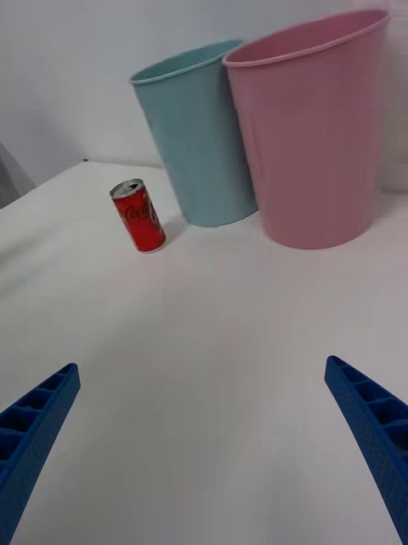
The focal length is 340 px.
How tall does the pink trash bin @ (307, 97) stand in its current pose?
roughly 0.220m
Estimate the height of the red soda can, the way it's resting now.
roughly 0.100m
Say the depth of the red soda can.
roughly 0.467m
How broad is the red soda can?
roughly 0.049m
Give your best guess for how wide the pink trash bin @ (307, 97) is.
roughly 0.146m
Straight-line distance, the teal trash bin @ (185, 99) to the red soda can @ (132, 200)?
roughly 0.148m
